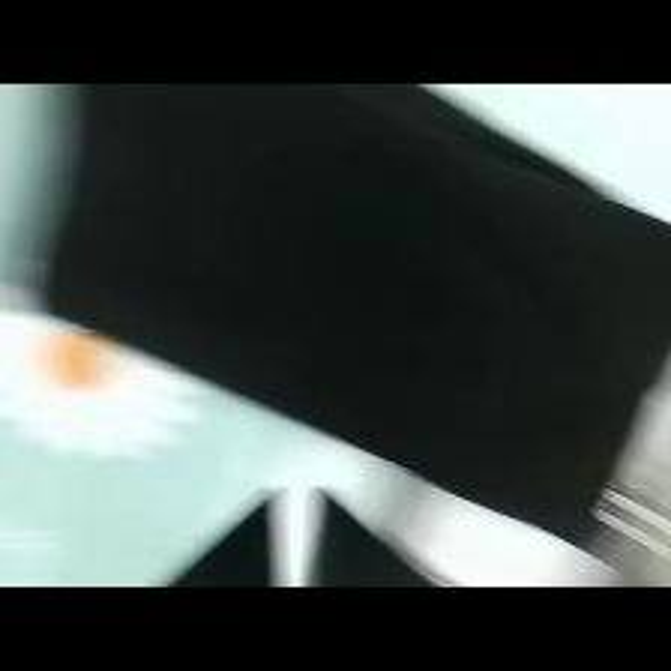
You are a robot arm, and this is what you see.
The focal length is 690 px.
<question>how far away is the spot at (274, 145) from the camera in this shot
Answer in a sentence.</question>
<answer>The image puts the spot at (274, 145) at a depth of 0.371 meters.</answer>
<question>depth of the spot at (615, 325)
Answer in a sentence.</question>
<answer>The scene depth at the spot at (615, 325) is 0.410 meters.</answer>
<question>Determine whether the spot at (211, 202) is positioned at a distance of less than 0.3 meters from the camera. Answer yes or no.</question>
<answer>No</answer>
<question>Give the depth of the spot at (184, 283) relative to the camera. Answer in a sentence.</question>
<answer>From where the picture was taken, the spot at (184, 283) is about 0.394 meters away.</answer>
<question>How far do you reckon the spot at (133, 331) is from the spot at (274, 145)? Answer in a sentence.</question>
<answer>The Euclidean distance from the spot at (133, 331) to the spot at (274, 145) measures 0.135 meters.</answer>
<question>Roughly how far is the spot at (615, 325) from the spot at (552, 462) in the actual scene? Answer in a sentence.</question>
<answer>The segment joining the spot at (615, 325) and the spot at (552, 462) has a length of 0.093 meters.</answer>
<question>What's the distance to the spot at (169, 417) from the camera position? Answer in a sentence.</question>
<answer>The spot at (169, 417) is at a depth of 0.434 meters.</answer>
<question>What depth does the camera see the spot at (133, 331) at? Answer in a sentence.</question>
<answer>Seen from the camera, the spot at (133, 331) lies at a depth of 0.407 meters.</answer>
